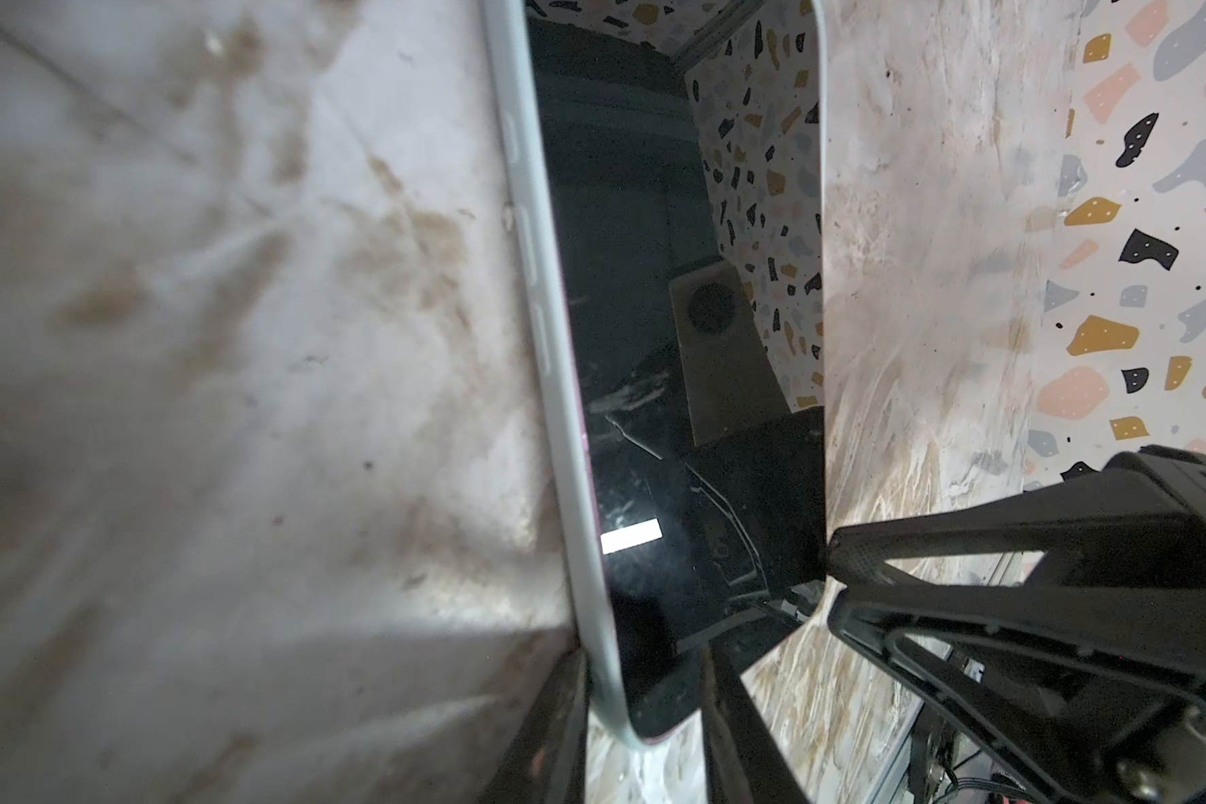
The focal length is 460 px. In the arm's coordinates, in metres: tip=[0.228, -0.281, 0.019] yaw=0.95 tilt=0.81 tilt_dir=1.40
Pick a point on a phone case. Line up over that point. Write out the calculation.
Phone case: at (526, 235)
Spot straight below the gripper: (636, 680)
Gap right in the image ≈ -0.019 m
Gap up in the image ≈ 0.081 m
Image right, in the arm's axes = (cos(yaw), sin(yaw)) = (cos(0.95), sin(0.95)) = (0.582, 0.813)
Image up, in the arm's axes = (-sin(yaw), cos(yaw)) = (-0.813, 0.582)
Move = gap right × image right + gap up × image up = -0.019 × (0.582, 0.813) + 0.081 × (-0.813, 0.582) = (-0.077, 0.032) m
Target = tip + move = (0.228, -0.281) + (-0.077, 0.032) = (0.151, -0.249) m
Distance to move = √((-0.077)² + 0.032²) = 0.083 m
Lined up before the move (within 0.02 m)? 0.083 ≥ 0.02, so no
